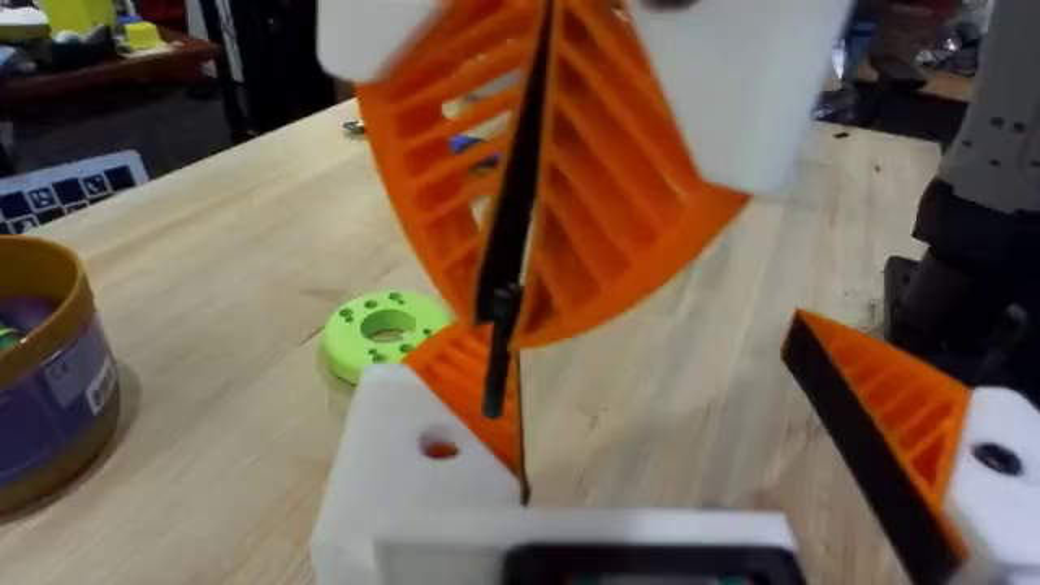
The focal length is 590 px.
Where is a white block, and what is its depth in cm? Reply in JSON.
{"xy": [407, 472], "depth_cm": 11.4}
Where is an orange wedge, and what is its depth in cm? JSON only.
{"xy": [460, 366], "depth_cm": 17.8}
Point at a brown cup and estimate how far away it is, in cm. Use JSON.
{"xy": [49, 374], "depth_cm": 28.7}
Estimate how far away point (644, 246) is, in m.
0.13
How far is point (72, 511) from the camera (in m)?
0.31
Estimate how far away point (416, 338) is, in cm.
40.2
